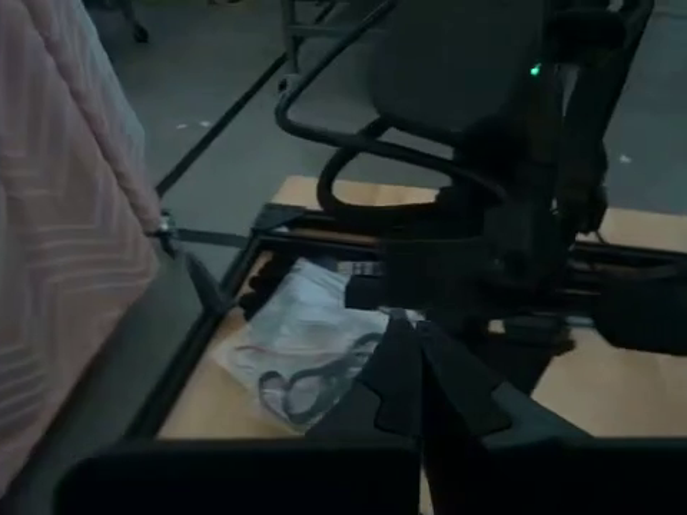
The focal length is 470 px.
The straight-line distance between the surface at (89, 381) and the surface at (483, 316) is 4ft.
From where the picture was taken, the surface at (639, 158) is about 7ft away.
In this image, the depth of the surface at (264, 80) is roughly 10ft.
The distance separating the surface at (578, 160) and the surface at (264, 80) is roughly 10ft.
